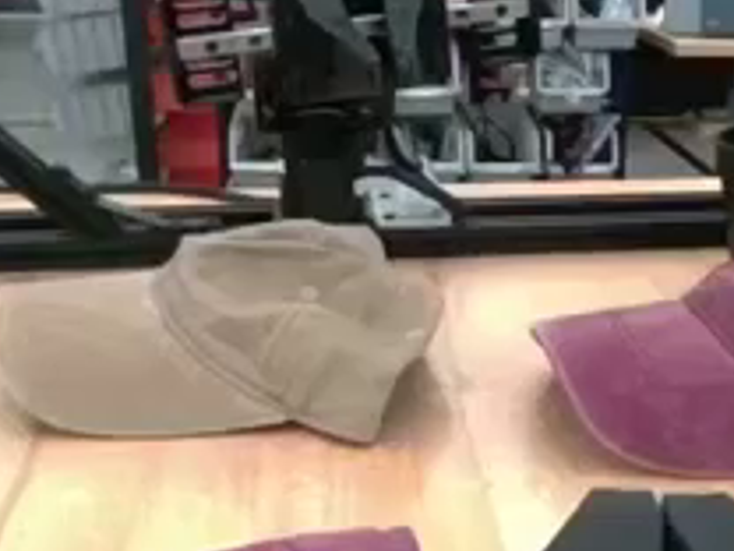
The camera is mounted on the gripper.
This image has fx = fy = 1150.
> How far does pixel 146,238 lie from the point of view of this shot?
Somewhere near 73.2 centimetres.
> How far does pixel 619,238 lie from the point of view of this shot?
Somewhere near 74.7 centimetres.
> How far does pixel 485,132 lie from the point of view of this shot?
Somewhere near 229.7 centimetres.
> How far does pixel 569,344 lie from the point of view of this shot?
Somewhere near 50.2 centimetres.
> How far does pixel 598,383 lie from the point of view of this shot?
Somewhere near 48.3 centimetres.
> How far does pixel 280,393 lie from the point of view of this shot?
Somewhere near 51.8 centimetres.
